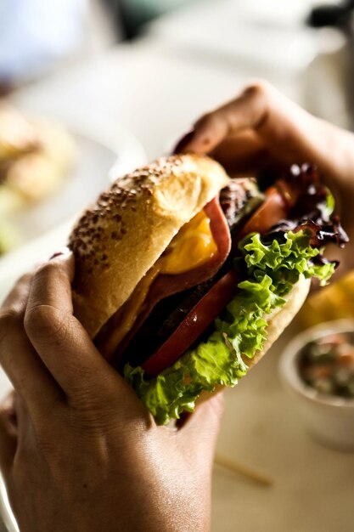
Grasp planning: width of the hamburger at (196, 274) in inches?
4.5
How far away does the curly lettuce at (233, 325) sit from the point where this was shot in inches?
16.1
